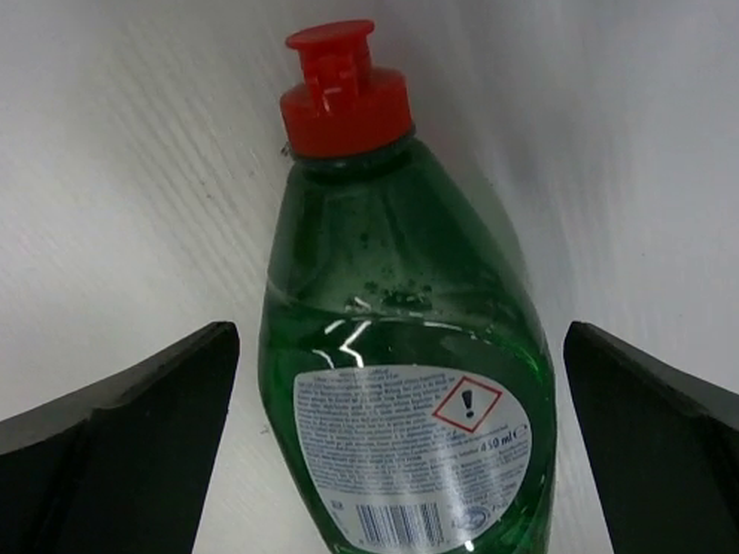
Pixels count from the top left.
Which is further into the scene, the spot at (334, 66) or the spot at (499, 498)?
the spot at (499, 498)
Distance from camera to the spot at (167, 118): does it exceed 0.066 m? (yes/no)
yes
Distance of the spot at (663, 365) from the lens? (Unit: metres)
0.107 m
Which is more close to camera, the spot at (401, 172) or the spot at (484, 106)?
the spot at (401, 172)
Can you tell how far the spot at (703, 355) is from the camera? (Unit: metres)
0.212 m
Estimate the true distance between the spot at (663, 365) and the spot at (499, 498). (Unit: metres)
0.096 m
